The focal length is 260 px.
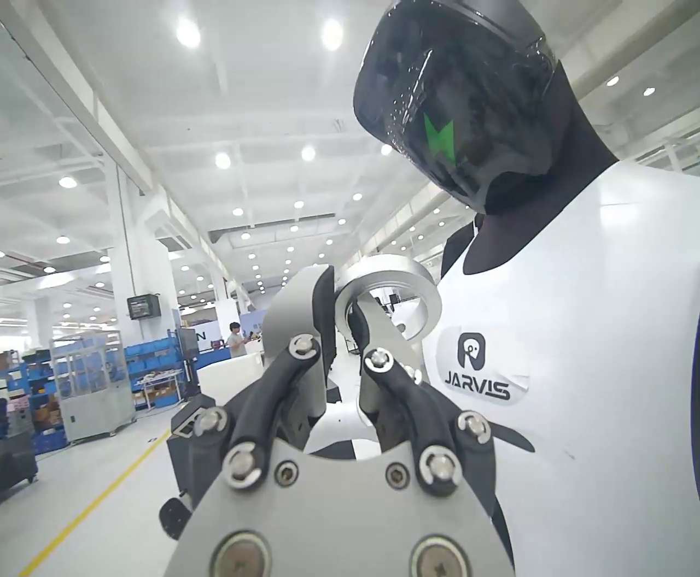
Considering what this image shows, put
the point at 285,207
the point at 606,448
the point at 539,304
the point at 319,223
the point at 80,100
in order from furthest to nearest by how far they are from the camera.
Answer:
the point at 319,223
the point at 285,207
the point at 80,100
the point at 539,304
the point at 606,448

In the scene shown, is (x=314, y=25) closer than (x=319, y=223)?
Yes

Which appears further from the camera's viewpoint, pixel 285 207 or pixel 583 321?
pixel 285 207

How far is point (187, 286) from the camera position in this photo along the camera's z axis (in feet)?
25.544

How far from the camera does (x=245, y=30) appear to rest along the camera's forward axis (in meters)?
3.463

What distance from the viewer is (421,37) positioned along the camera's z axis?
20.9 cm

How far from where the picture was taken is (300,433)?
0.090 m

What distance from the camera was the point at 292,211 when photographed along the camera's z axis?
25.230ft

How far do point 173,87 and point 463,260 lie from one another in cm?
566.8

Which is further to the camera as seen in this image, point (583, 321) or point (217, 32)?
point (217, 32)

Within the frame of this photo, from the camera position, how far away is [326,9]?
134.24 inches

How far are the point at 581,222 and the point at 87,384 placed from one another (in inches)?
268.40

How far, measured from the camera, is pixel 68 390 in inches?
173.68

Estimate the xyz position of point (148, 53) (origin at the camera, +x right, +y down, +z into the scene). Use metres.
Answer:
(-2.800, -3.467, 3.450)

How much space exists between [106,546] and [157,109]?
5764mm

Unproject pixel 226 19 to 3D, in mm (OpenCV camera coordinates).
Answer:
(-1586, -3762, 3302)

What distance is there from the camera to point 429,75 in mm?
228

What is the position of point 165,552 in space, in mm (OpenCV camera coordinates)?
(-1142, 1692, 1535)

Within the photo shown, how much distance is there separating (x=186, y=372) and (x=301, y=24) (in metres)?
7.198

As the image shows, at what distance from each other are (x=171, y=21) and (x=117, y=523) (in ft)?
18.750

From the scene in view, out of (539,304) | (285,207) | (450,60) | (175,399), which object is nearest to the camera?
(539,304)

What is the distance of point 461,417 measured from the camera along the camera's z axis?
74 millimetres

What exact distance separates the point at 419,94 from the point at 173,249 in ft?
27.841
